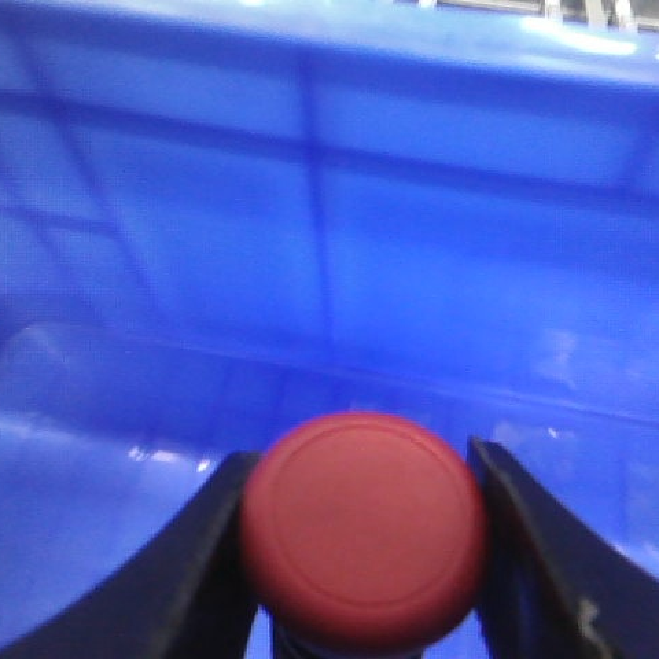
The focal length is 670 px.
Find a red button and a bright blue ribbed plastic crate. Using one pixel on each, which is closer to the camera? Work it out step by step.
Red button: pixel (363, 529), depth: about 9.4 cm
Bright blue ribbed plastic crate: pixel (213, 225), depth: about 19.6 cm
Comparison: 9.4 < 19.6
Closer: red button
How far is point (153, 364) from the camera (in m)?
0.272
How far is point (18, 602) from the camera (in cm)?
23.0
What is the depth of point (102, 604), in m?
0.072
